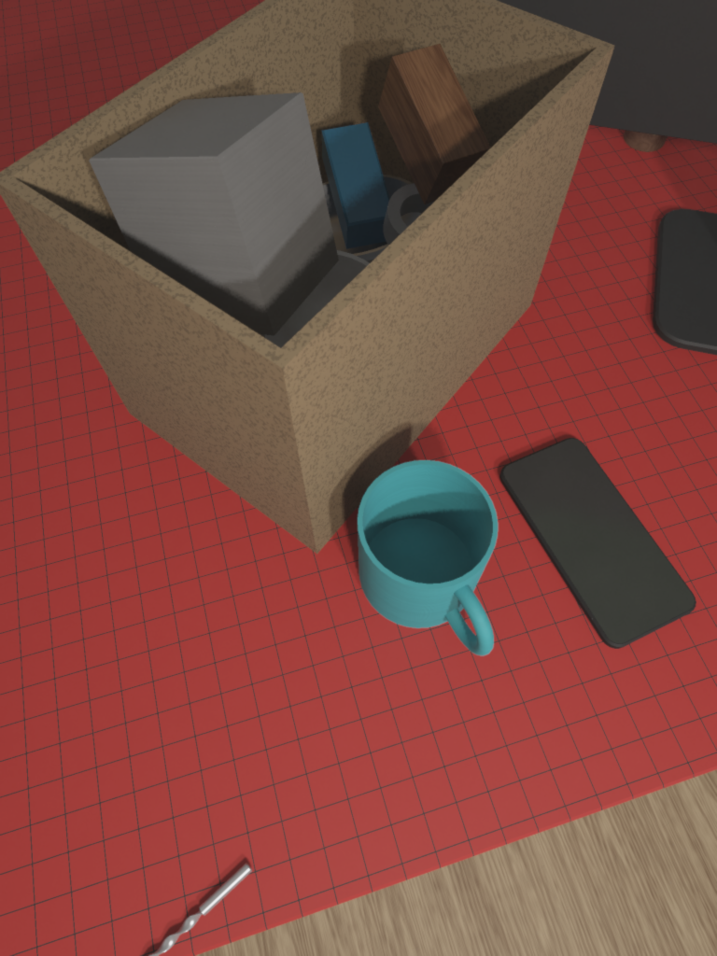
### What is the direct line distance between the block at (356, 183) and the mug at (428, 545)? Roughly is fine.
27 cm.

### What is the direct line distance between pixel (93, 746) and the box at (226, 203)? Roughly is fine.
34 cm.

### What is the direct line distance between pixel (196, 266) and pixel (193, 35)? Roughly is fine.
61 cm.

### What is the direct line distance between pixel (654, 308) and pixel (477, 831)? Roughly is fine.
45 cm.

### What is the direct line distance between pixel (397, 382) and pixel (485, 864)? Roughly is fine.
92 cm.

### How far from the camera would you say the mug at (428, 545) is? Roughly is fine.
47 cm.

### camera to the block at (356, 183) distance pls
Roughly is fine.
46 cm.

